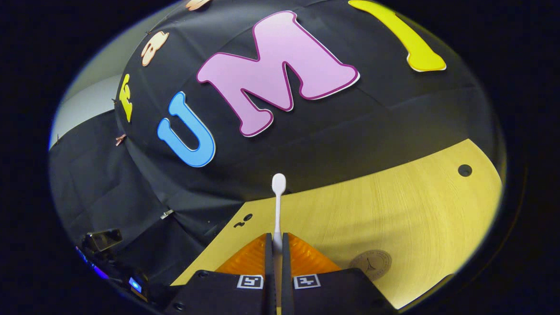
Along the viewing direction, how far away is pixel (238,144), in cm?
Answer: Depth: 47.4 centimetres.
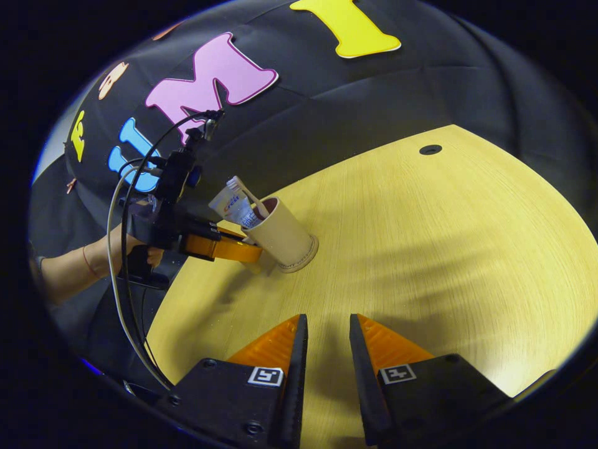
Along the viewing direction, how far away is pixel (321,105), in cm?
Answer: Depth: 40.4 centimetres.
